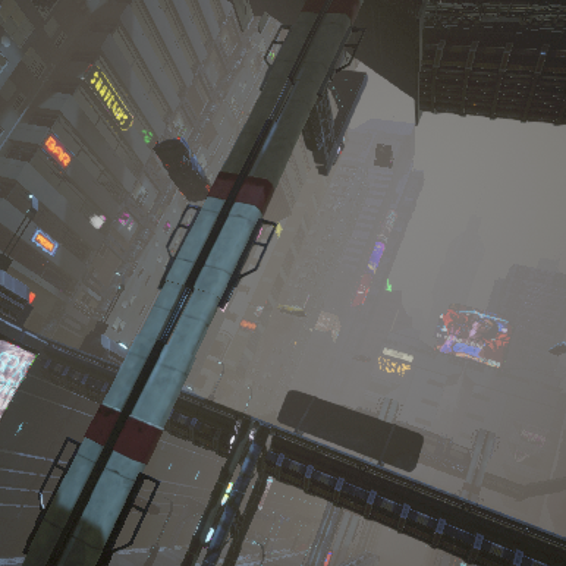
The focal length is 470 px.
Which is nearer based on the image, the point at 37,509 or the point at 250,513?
the point at 250,513

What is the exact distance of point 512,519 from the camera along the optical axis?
51.1 ft

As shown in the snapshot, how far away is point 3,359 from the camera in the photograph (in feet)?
74.5

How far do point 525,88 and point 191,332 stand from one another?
1669 cm

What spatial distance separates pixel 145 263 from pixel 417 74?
35490mm

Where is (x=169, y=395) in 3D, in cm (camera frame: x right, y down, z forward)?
(-347, 347, 1385)

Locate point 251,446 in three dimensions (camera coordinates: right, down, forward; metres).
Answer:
(-1.40, 7.21, 19.70)

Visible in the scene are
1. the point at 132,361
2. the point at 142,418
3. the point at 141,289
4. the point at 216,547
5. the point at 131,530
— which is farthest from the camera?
the point at 141,289

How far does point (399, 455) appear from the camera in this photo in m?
23.3

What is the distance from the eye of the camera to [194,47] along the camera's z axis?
46.1m

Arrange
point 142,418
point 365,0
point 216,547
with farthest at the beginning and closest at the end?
point 365,0, point 216,547, point 142,418

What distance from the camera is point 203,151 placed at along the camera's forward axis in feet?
183

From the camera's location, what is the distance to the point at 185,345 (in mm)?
14442

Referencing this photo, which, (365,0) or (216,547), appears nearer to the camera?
(216,547)

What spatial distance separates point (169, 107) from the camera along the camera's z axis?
44.8 metres

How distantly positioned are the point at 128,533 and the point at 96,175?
95.7ft

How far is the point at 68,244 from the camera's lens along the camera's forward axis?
123 feet

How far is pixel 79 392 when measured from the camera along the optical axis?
2395 cm

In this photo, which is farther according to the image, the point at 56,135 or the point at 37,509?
the point at 56,135

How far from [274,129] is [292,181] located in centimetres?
5190

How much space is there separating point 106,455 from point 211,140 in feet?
163

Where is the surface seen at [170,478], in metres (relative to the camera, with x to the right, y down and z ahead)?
(-10.19, 17.83, 40.30)

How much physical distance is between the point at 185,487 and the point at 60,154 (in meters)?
30.5
